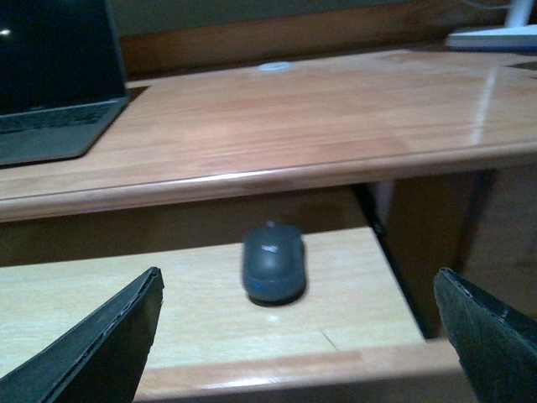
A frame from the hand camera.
Is the gap between the fingertips and the mouse smaller than 30 cm? Answer yes or no. -> Yes.
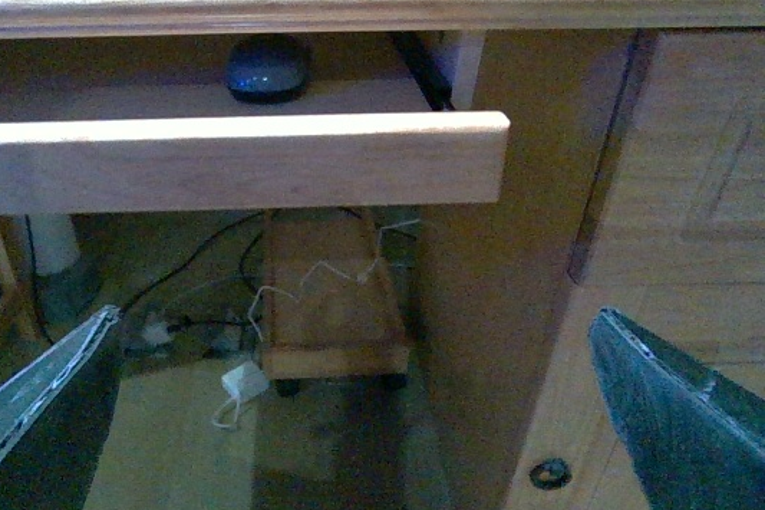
Is the gap between the fingertips and the mouse smaller than 10 cm? Answer yes or no. -> No.
